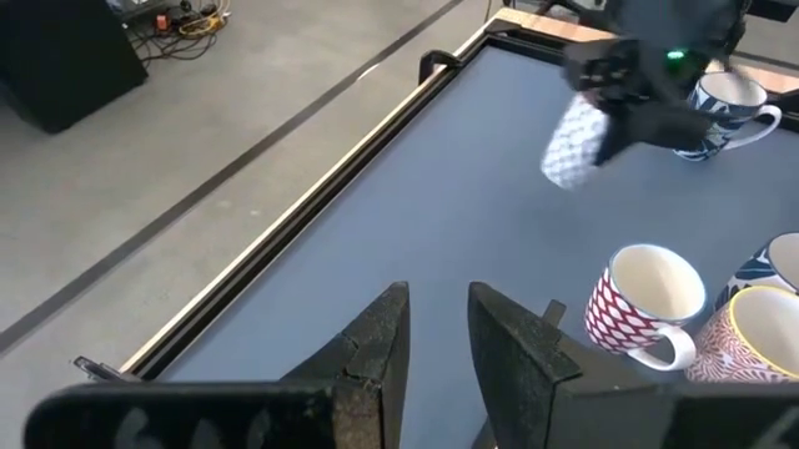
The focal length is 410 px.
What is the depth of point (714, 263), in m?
0.505
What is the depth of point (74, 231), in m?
1.705
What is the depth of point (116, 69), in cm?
223.4
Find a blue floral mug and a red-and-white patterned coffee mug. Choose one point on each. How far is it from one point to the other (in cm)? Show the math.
Blue floral mug: pixel (769, 270), depth ~ 37.8 cm
Red-and-white patterned coffee mug: pixel (653, 276), depth ~ 40.9 cm
Offset in the image plane ~ 9.2 cm
Depth offset = 40.9 - 37.8 = 3.1 cm
Total distance = sqrt(offset in the image plane**2 + depth offset**2) = sqrt(9.2**2 + 3.1**2) = 9.7 cm
